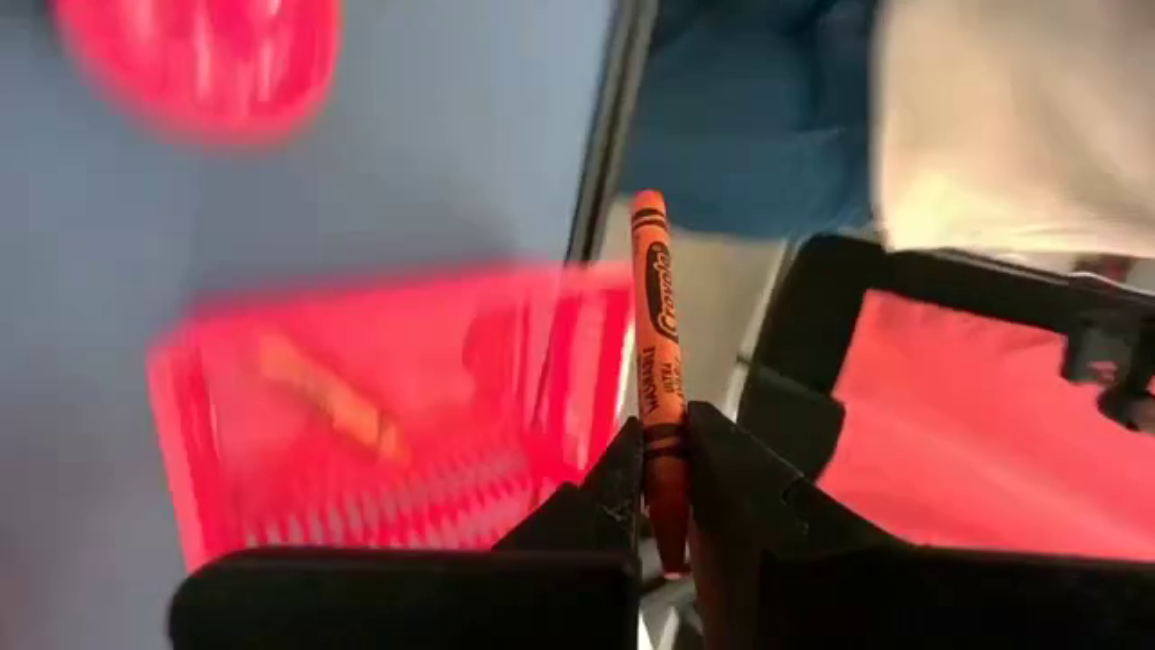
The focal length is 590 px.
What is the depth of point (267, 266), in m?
0.19
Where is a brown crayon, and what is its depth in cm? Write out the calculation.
Location: (659, 352)
Endpoints: (650, 190), (671, 574)
Size in pixels = sqrt((671 - 650)^2 + (574 - 190)^2) = 385 px
True size: about 6.9 cm
Distance = focal length * true size / size in pixels = 590 * 6.9 / 385 = 10.6 cm
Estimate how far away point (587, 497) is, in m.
0.07
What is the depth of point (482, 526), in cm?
24.2
